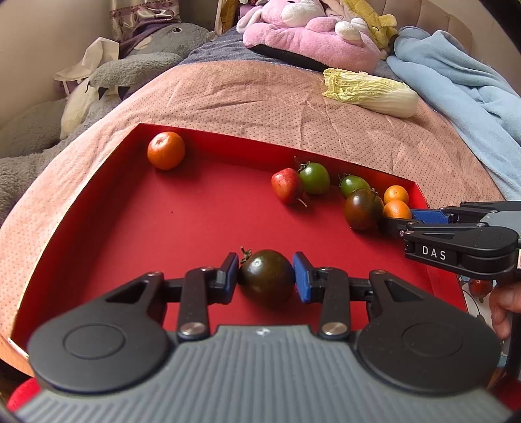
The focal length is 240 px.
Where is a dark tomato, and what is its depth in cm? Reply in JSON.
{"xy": [266, 277], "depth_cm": 13.1}
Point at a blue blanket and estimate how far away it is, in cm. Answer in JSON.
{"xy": [456, 81], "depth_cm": 56.3}
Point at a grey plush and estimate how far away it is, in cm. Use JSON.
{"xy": [140, 65], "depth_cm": 61.7}
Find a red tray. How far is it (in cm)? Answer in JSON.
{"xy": [98, 208], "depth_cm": 17.4}
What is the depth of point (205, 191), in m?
0.219
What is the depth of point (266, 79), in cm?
42.3
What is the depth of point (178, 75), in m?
0.396
